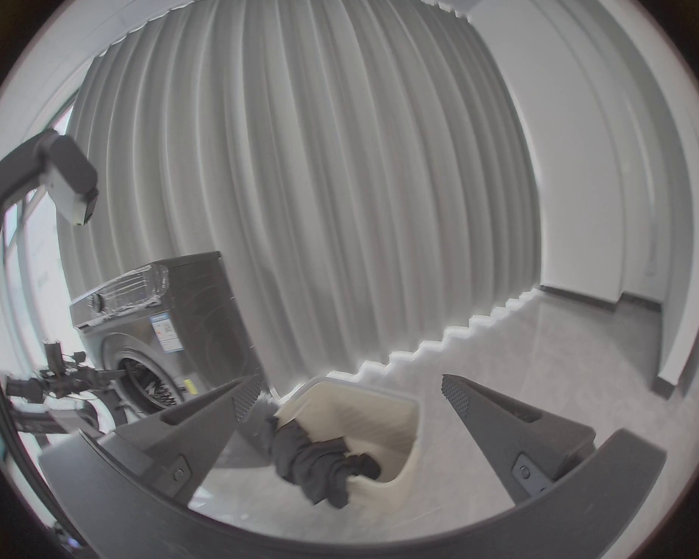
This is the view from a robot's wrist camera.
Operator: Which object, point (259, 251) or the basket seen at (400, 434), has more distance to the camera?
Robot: point (259, 251)
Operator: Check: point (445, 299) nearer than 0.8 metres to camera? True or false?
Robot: False
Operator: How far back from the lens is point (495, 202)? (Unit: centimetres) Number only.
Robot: 105.4
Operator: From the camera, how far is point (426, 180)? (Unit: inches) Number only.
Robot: 35.5
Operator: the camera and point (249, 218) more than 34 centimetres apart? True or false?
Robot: True
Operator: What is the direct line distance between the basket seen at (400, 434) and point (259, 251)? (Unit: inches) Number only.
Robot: 35.7
